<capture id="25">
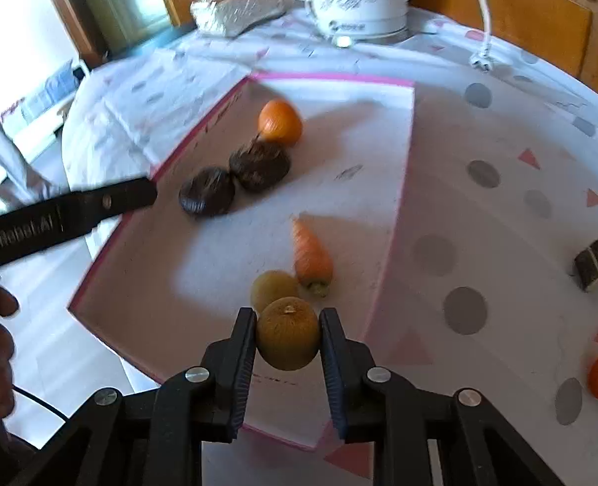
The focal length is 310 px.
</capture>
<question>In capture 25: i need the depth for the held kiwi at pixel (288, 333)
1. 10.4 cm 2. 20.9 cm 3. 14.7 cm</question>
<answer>1.</answer>
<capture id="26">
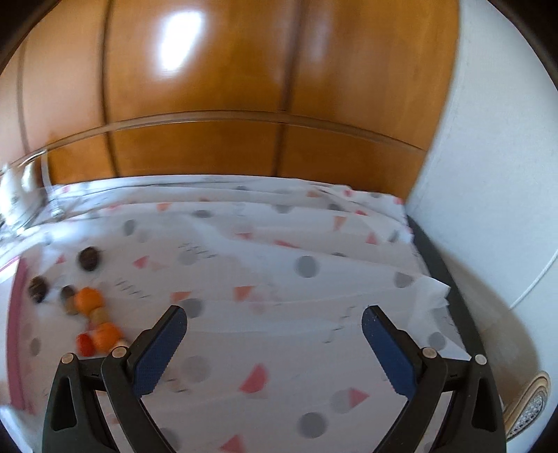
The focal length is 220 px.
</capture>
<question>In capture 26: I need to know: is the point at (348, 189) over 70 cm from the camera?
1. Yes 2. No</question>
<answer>2.</answer>
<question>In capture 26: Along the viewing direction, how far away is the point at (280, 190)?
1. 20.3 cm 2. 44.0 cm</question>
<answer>2.</answer>
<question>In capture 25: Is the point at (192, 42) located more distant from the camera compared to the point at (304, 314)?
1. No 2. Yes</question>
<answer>2.</answer>
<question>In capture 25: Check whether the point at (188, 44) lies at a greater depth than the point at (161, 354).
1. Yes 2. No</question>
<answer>1.</answer>
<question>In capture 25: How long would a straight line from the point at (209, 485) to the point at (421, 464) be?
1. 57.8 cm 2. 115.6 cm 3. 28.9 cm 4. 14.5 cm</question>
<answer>4.</answer>
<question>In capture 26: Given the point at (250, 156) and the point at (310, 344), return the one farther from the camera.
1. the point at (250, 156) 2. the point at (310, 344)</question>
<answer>1.</answer>
